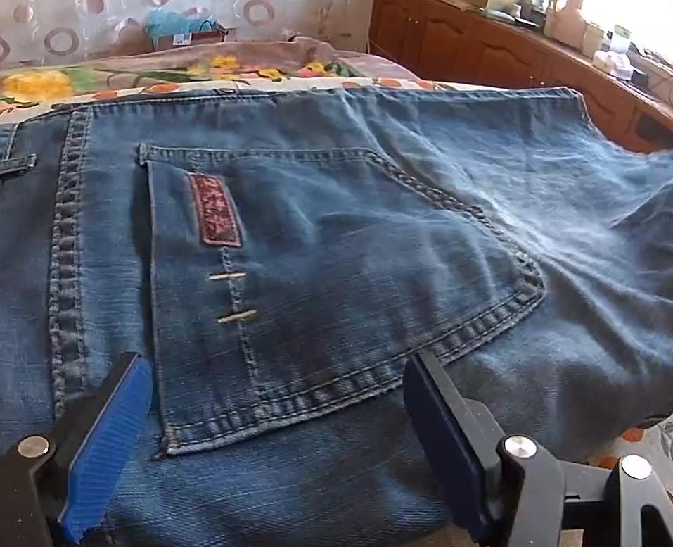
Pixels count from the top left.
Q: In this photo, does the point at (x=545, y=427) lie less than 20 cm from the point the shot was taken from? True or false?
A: true
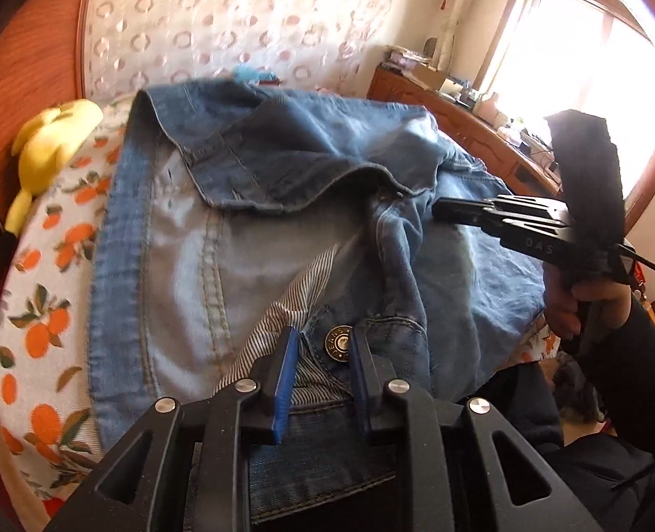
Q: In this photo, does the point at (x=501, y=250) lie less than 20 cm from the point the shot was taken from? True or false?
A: false
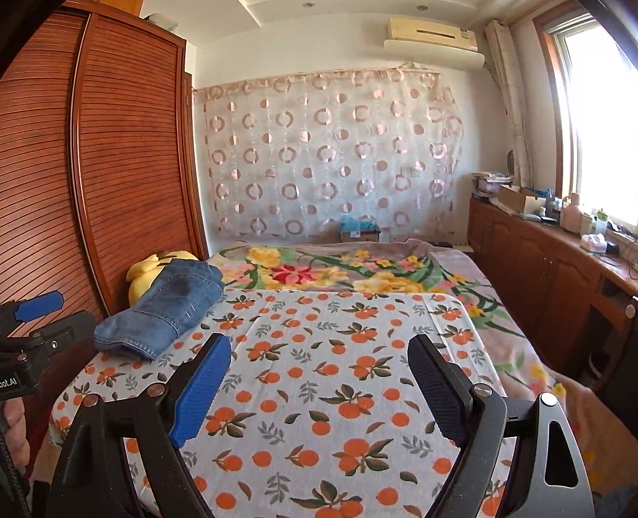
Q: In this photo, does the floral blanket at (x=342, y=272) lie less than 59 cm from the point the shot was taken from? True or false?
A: false
